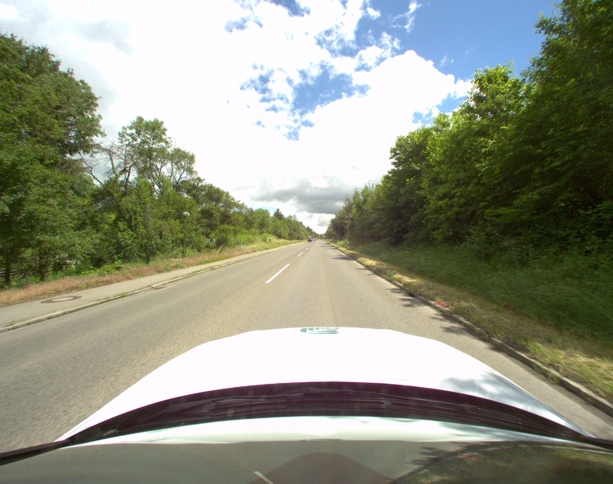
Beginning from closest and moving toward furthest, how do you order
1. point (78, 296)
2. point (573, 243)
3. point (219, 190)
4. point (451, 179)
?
point (573, 243) < point (78, 296) < point (451, 179) < point (219, 190)

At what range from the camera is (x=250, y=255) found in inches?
989

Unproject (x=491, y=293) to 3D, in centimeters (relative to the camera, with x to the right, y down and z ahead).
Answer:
(470, 129, 592)

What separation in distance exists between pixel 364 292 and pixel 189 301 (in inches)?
182

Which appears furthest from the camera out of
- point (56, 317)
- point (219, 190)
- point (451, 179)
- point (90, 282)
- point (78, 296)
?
point (219, 190)

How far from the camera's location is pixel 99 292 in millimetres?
8152

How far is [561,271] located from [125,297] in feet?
39.1

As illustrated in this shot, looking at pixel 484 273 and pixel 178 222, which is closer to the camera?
pixel 484 273

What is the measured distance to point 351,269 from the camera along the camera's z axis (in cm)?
1145

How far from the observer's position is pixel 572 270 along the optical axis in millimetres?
5302

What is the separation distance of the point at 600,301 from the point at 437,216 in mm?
8018

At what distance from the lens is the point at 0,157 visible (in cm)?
712

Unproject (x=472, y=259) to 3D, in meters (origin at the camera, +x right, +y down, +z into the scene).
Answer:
(6.22, 0.64, 8.74)

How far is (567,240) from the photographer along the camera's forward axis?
21.0ft

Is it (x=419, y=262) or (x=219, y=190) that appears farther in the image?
(x=219, y=190)

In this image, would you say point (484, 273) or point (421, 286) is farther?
point (484, 273)

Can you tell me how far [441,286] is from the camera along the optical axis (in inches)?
269

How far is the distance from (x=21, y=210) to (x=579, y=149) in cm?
1578

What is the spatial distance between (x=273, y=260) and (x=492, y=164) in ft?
45.3

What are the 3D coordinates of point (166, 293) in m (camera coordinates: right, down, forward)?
(-4.41, 1.60, 7.86)

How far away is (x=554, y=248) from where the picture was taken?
22.9ft

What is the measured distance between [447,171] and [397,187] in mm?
8480

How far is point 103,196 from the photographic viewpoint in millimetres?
20367
